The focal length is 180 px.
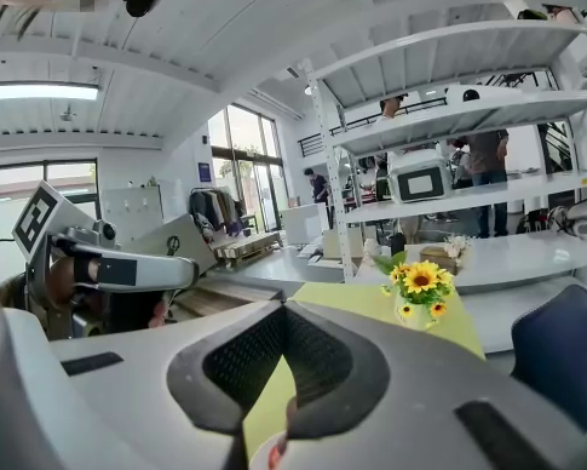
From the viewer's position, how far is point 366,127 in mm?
785

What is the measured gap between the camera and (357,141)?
0.922 metres

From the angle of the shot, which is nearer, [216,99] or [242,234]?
[216,99]

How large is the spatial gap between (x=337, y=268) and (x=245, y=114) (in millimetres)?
5762

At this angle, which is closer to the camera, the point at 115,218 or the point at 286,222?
the point at 115,218

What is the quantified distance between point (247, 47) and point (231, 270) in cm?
303.2

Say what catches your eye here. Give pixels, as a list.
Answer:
- apple [272,456]

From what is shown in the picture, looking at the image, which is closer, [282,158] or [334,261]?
[334,261]

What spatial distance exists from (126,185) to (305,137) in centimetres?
630.1

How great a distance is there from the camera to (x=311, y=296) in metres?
0.741

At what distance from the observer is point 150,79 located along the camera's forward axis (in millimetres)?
1350

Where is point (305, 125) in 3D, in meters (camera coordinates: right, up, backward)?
(0.531, 4.350, -6.547)

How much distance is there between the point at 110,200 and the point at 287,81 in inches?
230.17

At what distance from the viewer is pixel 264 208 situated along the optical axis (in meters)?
5.907

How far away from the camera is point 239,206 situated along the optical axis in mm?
4326

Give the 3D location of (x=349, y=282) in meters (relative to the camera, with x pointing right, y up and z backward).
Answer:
(0.313, -0.272, -1.016)

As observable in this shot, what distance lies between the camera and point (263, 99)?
5.167 m

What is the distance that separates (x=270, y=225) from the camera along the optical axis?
611.2 centimetres
